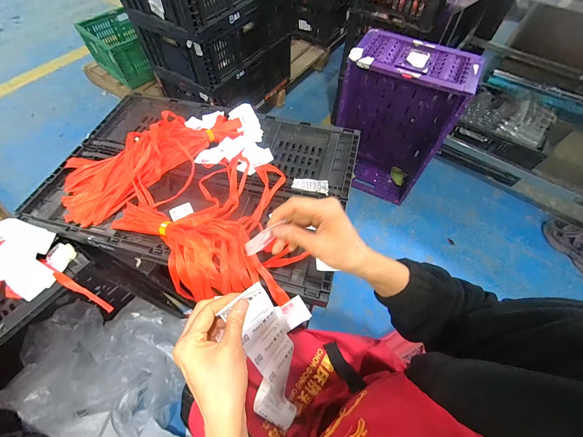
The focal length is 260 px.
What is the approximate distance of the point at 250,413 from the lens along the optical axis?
1.614 feet

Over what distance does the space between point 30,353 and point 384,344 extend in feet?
2.791

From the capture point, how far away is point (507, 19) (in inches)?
68.94

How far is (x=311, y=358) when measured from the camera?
0.528 metres

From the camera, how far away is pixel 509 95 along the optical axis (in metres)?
1.293

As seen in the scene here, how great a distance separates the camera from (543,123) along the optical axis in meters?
1.212

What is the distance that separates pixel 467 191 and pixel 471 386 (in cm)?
134.7

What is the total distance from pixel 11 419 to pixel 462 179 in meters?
1.808

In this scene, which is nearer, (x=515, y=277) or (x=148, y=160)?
(x=148, y=160)

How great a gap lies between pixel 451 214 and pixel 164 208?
1.241 m

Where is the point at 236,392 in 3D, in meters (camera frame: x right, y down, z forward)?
(-0.057, 0.180, 0.271)

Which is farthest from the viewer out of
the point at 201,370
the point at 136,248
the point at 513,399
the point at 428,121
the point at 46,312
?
the point at 428,121

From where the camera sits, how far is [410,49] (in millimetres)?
853

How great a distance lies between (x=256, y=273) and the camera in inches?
16.56

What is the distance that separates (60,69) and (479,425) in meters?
2.537

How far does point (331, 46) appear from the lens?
5.591ft

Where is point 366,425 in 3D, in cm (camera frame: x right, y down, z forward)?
(7.7, 21.2, 26.8)

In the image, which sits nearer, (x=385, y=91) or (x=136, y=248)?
(x=136, y=248)

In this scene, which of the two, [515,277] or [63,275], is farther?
[515,277]

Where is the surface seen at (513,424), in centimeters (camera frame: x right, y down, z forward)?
(14.7, 13.7, 17.4)

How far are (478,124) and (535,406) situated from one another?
1421 millimetres

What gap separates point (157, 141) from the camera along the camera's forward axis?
19.98 inches

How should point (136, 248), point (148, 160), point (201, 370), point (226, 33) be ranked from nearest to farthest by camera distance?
point (201, 370) < point (136, 248) < point (148, 160) < point (226, 33)
